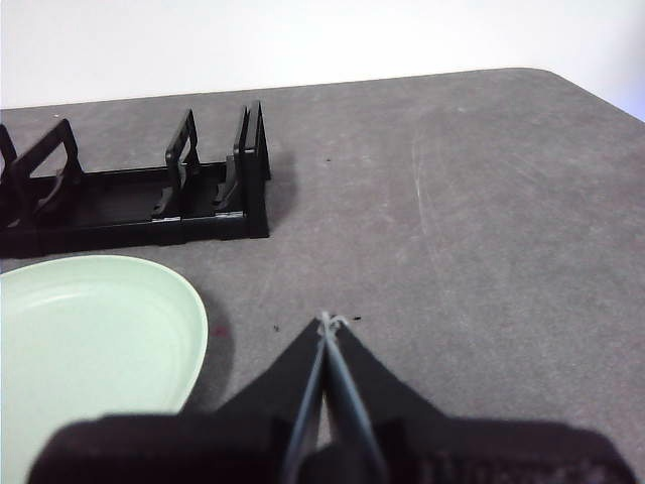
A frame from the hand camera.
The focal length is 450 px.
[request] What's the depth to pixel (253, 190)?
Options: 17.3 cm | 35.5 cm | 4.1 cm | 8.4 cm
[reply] 35.5 cm
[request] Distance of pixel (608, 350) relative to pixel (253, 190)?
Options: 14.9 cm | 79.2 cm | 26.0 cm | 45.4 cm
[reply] 26.0 cm
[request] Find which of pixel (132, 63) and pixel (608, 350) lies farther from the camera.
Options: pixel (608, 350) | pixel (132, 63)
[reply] pixel (132, 63)
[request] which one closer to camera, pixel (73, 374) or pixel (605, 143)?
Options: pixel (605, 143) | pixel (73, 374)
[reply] pixel (73, 374)
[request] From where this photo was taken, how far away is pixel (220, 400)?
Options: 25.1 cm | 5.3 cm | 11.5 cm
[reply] 25.1 cm
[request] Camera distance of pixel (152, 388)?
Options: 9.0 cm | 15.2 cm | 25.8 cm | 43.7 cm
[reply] 25.8 cm
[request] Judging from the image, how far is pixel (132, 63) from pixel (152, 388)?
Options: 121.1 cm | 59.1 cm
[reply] 59.1 cm
